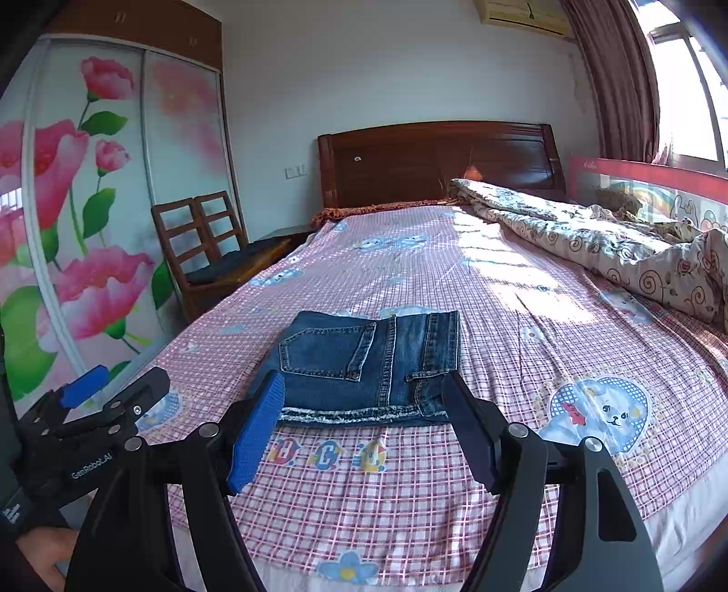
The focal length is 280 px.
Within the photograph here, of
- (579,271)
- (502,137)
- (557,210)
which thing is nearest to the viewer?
(579,271)

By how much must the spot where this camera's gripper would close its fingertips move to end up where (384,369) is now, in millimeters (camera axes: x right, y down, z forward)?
(26, 44, 220)

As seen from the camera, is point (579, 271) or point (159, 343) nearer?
point (579, 271)

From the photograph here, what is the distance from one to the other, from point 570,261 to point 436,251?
1.407 feet

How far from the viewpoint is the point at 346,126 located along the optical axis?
1.778 meters

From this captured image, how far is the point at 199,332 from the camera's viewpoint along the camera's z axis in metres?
0.545

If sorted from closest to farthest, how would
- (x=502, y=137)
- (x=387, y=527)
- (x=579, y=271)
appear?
(x=387, y=527) → (x=579, y=271) → (x=502, y=137)

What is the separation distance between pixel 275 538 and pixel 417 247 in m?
0.883

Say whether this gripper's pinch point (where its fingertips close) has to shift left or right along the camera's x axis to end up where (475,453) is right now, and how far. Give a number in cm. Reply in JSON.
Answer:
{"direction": "right", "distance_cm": 3.6}

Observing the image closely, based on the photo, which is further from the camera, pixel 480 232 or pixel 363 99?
pixel 363 99

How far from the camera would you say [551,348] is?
0.348m

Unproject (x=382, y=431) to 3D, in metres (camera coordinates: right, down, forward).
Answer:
(0.021, 0.133, 0.277)

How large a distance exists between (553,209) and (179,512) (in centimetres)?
143.4

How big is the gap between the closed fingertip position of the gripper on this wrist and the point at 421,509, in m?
0.155

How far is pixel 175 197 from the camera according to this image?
4.567 ft

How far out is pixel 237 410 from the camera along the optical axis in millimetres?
91

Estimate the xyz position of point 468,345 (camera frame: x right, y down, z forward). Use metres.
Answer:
(0.157, 0.060, 0.395)

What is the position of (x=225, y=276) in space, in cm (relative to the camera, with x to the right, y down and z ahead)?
(-60.8, -12.7, 113.4)

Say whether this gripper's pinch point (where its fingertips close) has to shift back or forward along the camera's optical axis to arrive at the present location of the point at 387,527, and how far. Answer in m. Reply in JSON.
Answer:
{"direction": "forward", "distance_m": 0.047}

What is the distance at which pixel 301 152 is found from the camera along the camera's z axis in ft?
6.185

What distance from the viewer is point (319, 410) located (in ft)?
1.000

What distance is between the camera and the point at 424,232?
1066 mm

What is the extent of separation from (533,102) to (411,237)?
184.6 cm

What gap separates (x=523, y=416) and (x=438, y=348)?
0.480 feet

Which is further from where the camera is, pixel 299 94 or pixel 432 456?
pixel 299 94

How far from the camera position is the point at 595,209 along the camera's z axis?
3.251 feet

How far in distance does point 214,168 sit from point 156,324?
128.3 cm
